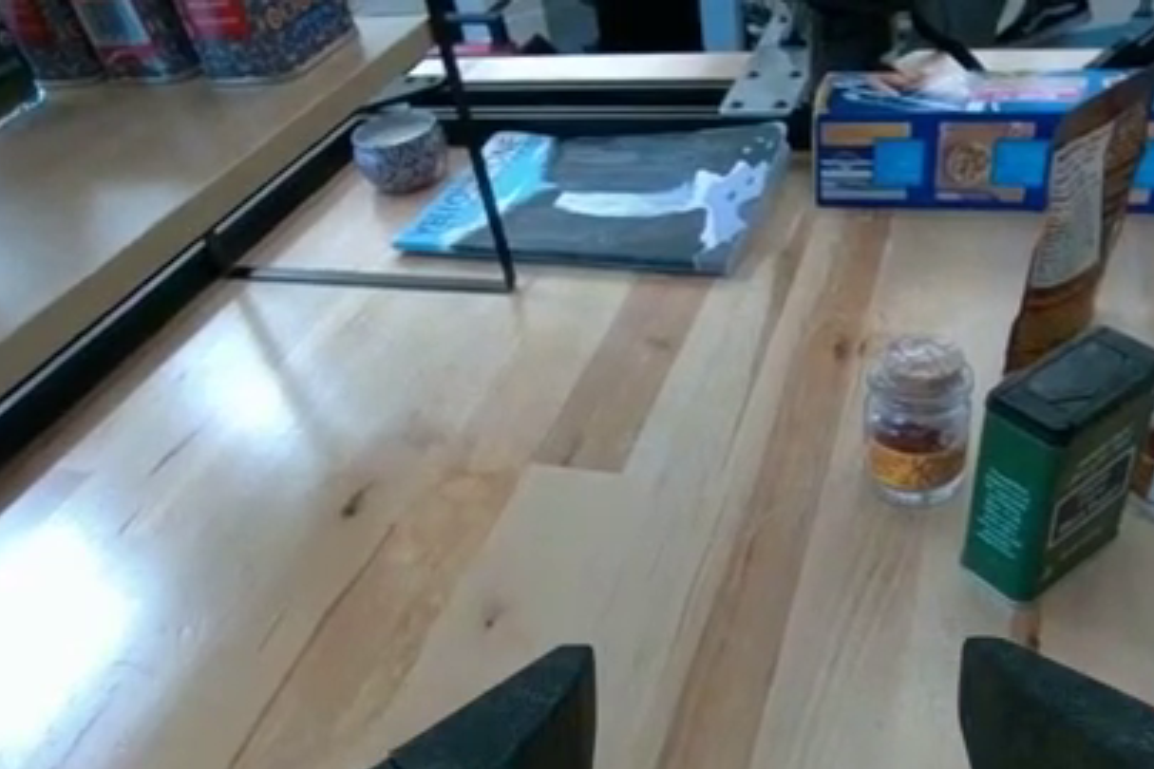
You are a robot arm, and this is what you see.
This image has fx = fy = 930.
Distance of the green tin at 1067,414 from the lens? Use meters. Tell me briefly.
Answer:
The z-distance from the camera to the green tin at 1067,414 is 0.281 meters.
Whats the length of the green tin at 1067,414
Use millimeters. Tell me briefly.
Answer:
In real life, the green tin at 1067,414 is about 97 millimeters long.
